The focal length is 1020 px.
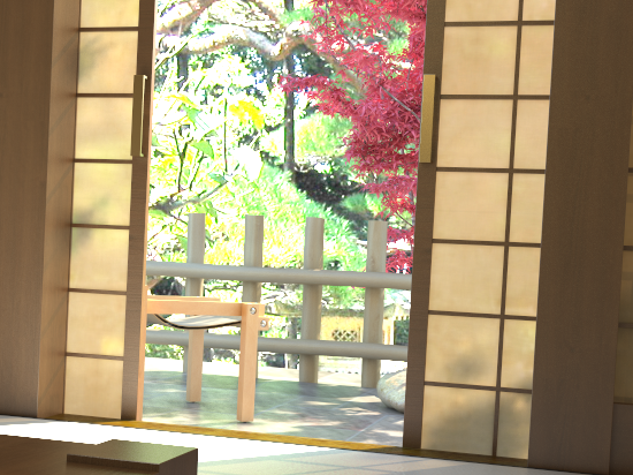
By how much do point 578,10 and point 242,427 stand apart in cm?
224

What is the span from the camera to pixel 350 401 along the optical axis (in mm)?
5495

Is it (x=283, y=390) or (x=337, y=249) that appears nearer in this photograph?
(x=283, y=390)

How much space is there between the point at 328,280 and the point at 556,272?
3040 mm

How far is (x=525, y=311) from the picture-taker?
11.5ft

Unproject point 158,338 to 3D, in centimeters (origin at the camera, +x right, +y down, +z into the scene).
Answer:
(-102, 65, 652)

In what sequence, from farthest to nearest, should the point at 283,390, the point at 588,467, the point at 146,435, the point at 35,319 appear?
the point at 283,390 → the point at 35,319 → the point at 146,435 → the point at 588,467

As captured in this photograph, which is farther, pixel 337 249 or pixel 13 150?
pixel 337 249

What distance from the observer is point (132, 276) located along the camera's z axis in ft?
12.7

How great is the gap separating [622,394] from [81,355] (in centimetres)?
200

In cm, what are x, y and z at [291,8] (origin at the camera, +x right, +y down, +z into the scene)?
(-24, -218, 994)

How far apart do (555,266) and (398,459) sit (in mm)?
796

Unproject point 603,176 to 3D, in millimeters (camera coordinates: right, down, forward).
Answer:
(905, -189, 3248)

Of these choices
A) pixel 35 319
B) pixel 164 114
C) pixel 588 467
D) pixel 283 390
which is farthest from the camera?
pixel 164 114

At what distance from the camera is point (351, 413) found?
16.6 ft

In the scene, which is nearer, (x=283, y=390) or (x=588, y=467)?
(x=588, y=467)

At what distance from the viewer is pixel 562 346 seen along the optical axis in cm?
326

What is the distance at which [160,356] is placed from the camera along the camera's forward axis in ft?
32.1

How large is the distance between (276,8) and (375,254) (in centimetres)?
439

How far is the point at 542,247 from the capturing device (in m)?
3.29

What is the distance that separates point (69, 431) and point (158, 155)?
6552 millimetres

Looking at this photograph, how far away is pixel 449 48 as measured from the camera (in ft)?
11.8

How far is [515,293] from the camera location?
11.5 feet
